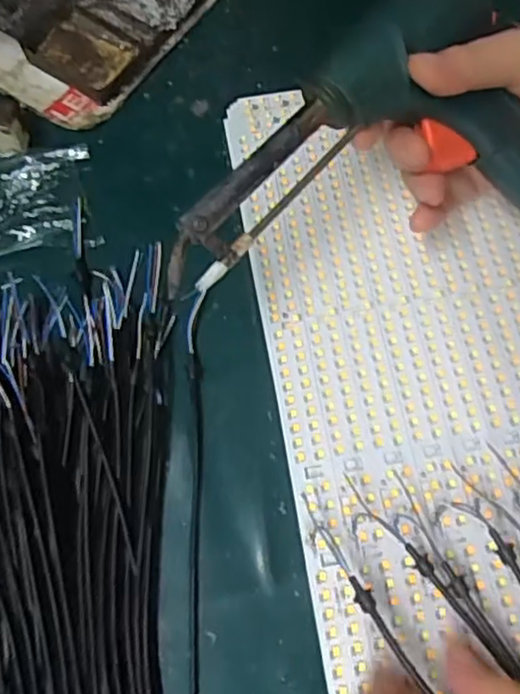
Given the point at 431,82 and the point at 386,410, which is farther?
the point at 386,410

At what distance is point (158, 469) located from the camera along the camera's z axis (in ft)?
1.082

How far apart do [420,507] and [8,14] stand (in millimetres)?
359

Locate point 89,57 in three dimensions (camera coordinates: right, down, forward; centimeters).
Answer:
(-10.5, -17.8, 40.1)

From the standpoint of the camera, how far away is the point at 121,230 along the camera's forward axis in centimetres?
37.1

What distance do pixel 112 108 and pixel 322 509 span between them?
0.854 feet

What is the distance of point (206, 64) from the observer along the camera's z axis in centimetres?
41.2

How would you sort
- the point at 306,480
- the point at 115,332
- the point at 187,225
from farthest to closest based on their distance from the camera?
the point at 115,332, the point at 306,480, the point at 187,225

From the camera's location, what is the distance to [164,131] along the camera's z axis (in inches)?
15.49

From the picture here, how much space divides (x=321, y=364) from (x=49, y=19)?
27.6 centimetres

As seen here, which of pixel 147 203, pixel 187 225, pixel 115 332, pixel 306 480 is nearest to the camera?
pixel 187 225

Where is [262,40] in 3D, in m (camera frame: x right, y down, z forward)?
(0.001, -0.197, 0.417)

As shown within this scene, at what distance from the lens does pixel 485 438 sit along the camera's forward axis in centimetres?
31.1

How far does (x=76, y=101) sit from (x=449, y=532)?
314 millimetres

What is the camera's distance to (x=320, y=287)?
0.340 metres

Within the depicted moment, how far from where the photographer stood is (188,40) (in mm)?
415

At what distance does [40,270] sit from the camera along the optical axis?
14.04 inches

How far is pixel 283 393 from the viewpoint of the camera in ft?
1.056

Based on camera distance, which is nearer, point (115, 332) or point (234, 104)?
point (115, 332)

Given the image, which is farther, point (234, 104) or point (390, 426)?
point (234, 104)

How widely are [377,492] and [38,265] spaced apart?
0.207 metres

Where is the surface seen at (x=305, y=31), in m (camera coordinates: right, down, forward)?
(0.029, -0.205, 0.418)

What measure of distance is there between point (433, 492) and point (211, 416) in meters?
0.109
